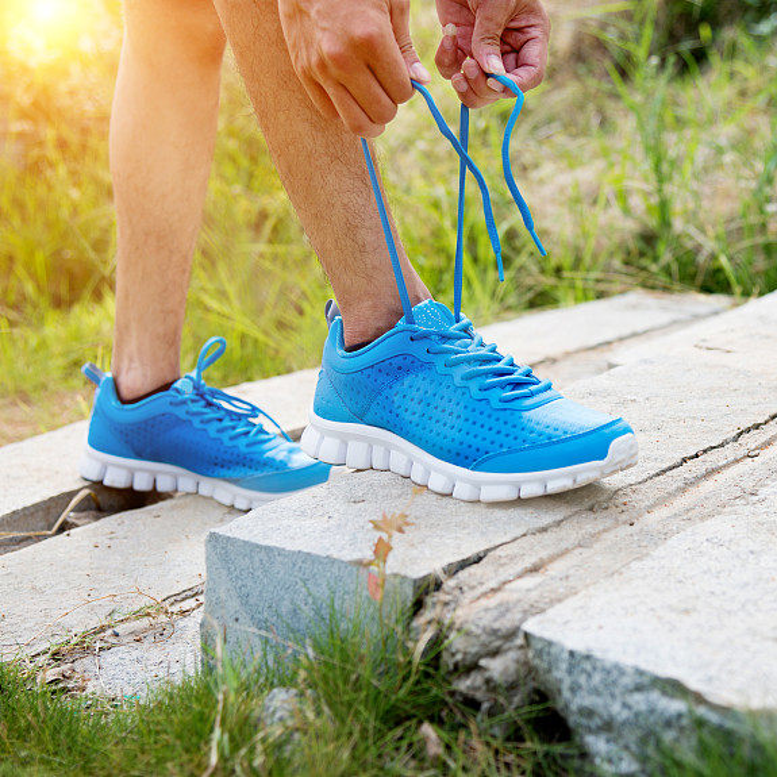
Could you tell me how long the white rubber sole at x=446, y=473 is in the real world? Give it in feet. Round it.
=> 1 foot
